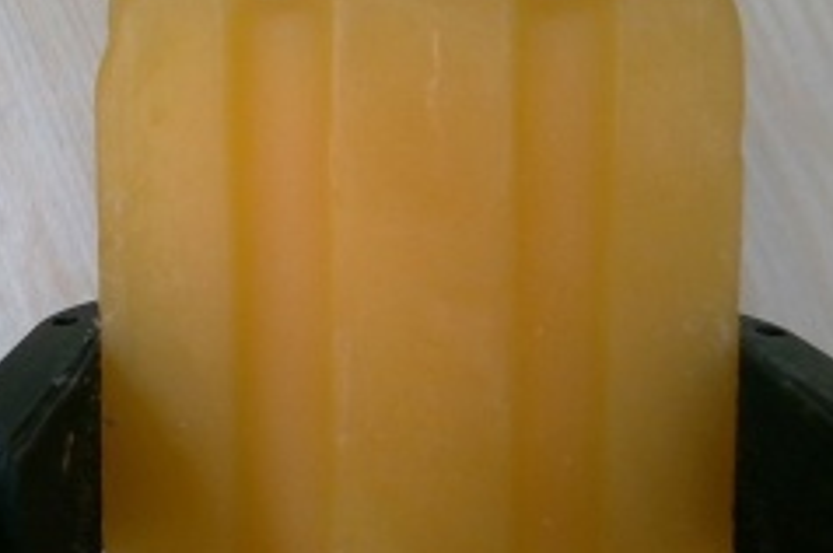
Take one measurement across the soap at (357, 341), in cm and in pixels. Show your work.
Physical size: about 6.6 cm
Edge pixels: (103, 341), (736, 341)
Size in pixels = 736 - 103 = 633 px
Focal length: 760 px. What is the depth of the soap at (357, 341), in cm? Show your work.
Distance = focal length * physical size / size in pixels = 760 * 6.6 / 633 = 7.9 cm
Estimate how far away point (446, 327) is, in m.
0.08
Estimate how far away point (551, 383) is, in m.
0.08
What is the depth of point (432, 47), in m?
0.07
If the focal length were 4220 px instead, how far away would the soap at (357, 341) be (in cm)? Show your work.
Distance = focal length * physical size / size in pixels = 4220 * 6.6 / 633 = 44.0 cm
